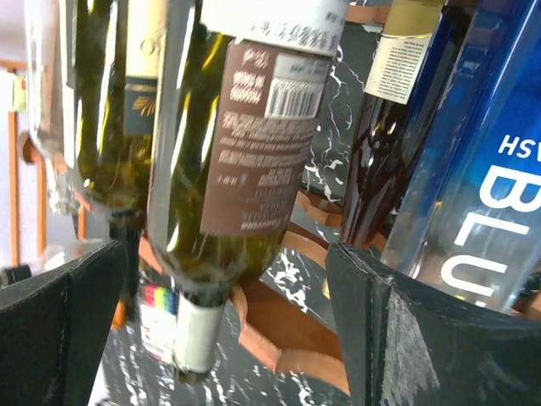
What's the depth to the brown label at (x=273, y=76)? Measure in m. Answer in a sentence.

Relative to the camera, the brown label at (x=273, y=76) sits at a depth of 0.131 metres.

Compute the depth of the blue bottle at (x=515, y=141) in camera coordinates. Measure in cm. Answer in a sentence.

The blue bottle at (x=515, y=141) has a depth from the camera of 16.5 centimetres.

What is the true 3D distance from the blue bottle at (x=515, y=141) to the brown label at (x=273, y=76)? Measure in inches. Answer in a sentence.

As the crow flies, the blue bottle at (x=515, y=141) to the brown label at (x=273, y=76) is 4.7 inches.

